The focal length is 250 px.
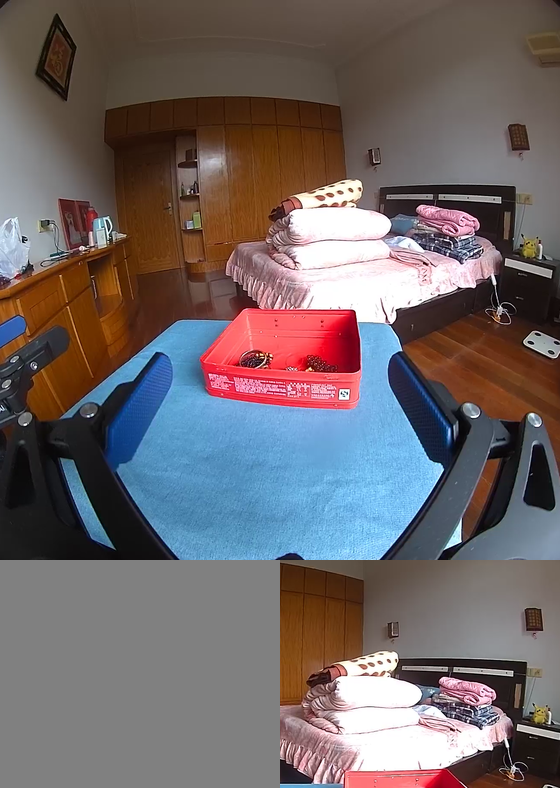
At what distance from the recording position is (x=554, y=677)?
240.4cm

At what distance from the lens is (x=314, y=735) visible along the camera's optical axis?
1324 mm

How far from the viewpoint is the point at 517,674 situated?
262.8 centimetres

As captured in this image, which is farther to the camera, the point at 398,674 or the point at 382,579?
the point at 382,579

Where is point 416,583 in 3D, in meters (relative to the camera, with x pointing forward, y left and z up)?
(3.613, -0.018, 1.341)

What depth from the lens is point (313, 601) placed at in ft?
11.912

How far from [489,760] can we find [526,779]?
0.405 meters

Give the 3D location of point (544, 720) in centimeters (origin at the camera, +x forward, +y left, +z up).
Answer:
(215.2, -118.8, -35.7)

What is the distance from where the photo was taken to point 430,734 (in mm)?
1532

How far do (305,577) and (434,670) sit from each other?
242.4cm

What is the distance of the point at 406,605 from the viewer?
12.248 ft

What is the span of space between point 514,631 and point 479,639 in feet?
1.489

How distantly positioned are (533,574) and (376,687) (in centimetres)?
230.8

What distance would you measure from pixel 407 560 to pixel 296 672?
2434 millimetres

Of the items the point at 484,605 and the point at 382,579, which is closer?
the point at 484,605

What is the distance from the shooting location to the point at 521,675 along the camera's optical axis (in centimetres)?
259.5

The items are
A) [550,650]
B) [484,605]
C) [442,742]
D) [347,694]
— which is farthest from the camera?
[484,605]

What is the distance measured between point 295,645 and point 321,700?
243.5cm

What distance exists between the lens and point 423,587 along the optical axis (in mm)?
3537

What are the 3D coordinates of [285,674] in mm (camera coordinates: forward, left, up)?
(3279, 1909, 51)

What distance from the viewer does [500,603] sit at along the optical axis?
281.1cm

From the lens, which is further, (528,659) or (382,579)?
(382,579)

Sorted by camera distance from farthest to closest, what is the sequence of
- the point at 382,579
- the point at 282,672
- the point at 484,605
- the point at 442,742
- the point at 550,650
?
the point at 382,579
the point at 282,672
the point at 484,605
the point at 550,650
the point at 442,742
